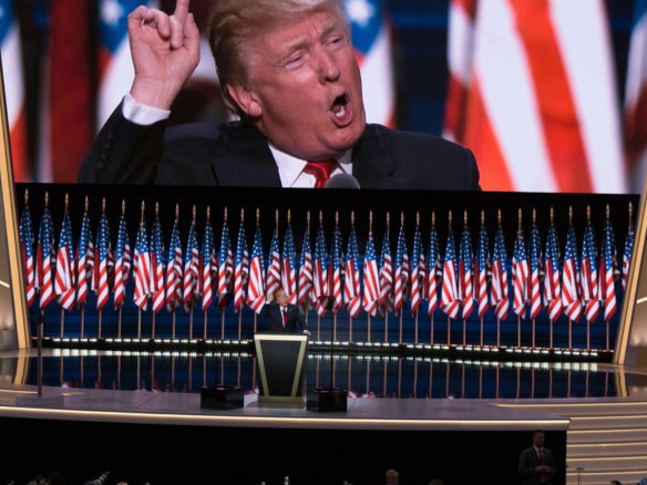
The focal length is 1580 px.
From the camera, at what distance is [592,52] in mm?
28105

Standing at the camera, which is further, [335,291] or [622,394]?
[335,291]

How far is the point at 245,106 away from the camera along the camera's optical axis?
28.2 m

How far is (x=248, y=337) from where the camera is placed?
98.6ft

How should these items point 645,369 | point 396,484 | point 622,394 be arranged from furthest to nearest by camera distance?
point 645,369, point 622,394, point 396,484

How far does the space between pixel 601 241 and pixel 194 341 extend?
26.2 feet

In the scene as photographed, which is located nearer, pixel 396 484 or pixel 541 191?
pixel 396 484

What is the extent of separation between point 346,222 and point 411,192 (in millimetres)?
2029

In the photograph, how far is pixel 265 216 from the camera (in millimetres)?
30263

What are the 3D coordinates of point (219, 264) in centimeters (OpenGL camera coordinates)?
(-193, -40, -2938)

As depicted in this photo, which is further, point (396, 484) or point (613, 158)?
point (613, 158)

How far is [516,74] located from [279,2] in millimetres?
4423

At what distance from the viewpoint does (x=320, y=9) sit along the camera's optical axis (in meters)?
28.1

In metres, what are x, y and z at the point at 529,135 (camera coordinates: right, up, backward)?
(3.67, 1.91, -28.21)

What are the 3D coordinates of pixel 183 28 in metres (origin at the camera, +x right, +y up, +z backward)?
(-2.52, 3.85, -28.31)

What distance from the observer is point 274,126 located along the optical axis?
28179 mm

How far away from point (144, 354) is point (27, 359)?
241cm

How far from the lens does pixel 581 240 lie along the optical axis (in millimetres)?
30310

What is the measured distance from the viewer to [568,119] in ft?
92.3

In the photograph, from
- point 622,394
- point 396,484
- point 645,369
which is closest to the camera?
point 396,484

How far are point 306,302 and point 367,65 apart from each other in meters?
4.41

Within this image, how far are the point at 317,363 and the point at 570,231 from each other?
512 cm

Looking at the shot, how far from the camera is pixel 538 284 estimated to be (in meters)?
27.8
